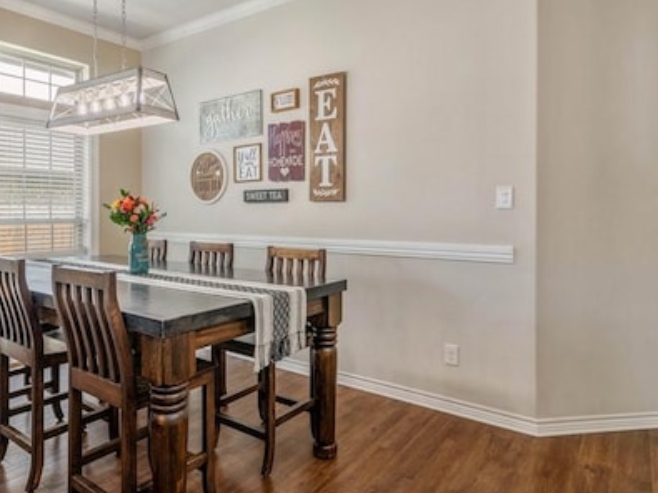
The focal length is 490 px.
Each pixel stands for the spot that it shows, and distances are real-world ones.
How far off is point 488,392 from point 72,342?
2312 mm

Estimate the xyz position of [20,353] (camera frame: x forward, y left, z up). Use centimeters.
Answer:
(220, 144, -50)

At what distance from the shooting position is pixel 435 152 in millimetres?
3141

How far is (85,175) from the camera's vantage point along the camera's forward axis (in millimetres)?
4356

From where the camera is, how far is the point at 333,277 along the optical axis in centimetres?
360

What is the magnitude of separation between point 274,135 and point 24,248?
2296 millimetres

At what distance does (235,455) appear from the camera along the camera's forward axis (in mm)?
2533

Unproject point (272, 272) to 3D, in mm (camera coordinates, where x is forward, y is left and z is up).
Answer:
(2849, 338, -145)

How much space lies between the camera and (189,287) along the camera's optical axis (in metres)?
2.35

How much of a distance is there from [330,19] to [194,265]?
6.61 feet

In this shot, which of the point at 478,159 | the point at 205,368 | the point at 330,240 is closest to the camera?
the point at 205,368

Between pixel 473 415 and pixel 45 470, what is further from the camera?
pixel 473 415

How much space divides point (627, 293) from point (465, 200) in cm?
102

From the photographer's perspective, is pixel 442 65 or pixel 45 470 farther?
pixel 442 65

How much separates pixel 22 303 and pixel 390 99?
246 centimetres

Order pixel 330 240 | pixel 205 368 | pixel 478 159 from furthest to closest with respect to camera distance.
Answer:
pixel 330 240, pixel 478 159, pixel 205 368

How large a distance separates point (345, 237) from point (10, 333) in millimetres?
2142

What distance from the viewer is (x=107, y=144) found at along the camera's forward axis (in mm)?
4455

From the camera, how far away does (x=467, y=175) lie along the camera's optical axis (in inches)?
120

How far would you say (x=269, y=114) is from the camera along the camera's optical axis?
3.84 meters

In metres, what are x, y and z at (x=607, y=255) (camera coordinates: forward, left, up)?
(2.93, -1.55, -0.04)

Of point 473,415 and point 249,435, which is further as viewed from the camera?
point 473,415

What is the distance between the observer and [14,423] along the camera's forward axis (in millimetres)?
2783
